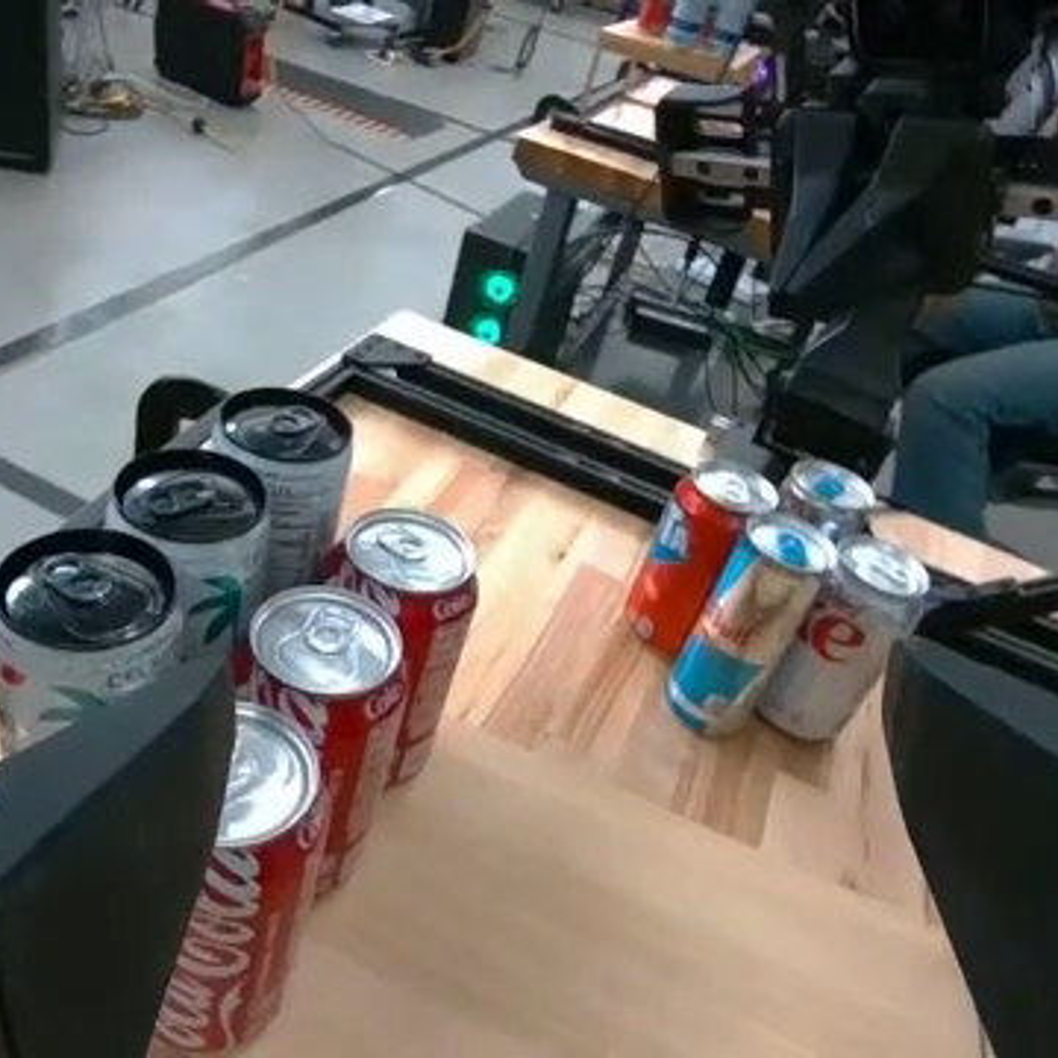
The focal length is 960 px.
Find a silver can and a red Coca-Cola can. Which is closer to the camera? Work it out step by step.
Silver can: pixel (868, 603), depth ≈ 52.6 cm
Red Coca-Cola can: pixel (327, 642), depth ≈ 34.0 cm
Comparison: 34.0 < 52.6
Closer to the camera: red Coca-Cola can
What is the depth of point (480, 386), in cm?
84.7
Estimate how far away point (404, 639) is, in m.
0.378
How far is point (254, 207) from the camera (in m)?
3.514
